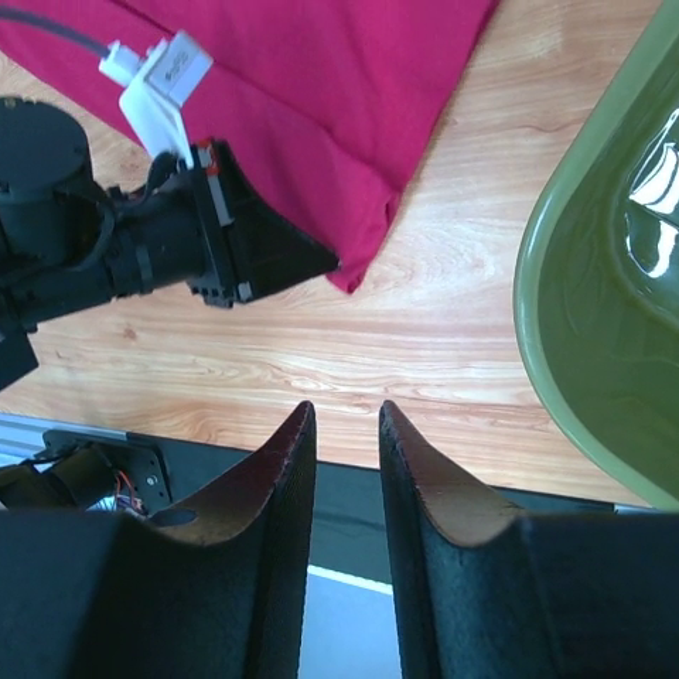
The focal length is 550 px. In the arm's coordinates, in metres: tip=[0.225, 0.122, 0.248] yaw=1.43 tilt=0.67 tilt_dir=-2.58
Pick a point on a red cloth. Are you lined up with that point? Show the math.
Red cloth: pixel (324, 92)
Going straight down, the gripper lands at: (521, 248)
Error right in the image ~ -0.138 m
Error up in the image ~ 0.093 m
Image right, in the arm's axes = (cos(yaw), sin(yaw)) = (cos(1.43), sin(1.43)) = (0.140, 0.990)
Image up, in the arm's axes = (-sin(yaw), cos(yaw)) = (-0.990, 0.140)
Move = error right * image right + error up * image up = -0.138 * (0.140, 0.990) + 0.093 * (-0.990, 0.140) = (-0.111, -0.124) m
Target = tip + move = (0.225, 0.122) + (-0.111, -0.124) = (0.114, -0.002) m
Length of the move = sqrt((-0.111)**2 + (-0.124)**2) = 0.166 m
Lined up (within 0.02 m)? 0.166 >= 0.02, so no
